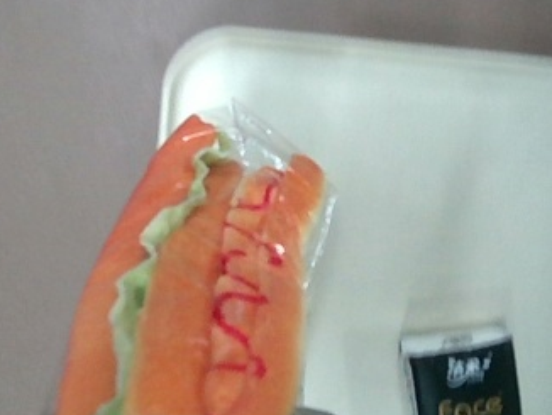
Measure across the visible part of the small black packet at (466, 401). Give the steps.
Real span ≈ 5.2 cm
Endpoints: (415, 409), (519, 394)
Apparent span = √((519 - 415)² + (409 - 394)²) = 105 px
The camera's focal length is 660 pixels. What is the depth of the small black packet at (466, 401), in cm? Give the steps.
Distance = focal length × real span / apparent span = 660 × 5.2 / 105 = 32.7 cm
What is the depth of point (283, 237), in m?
0.127
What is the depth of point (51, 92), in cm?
33.2
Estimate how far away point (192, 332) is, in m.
0.107
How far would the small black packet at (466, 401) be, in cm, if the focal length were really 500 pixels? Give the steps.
Distance = focal length × real span / apparent span = 500 × 5.2 / 105 = 24.8 cm
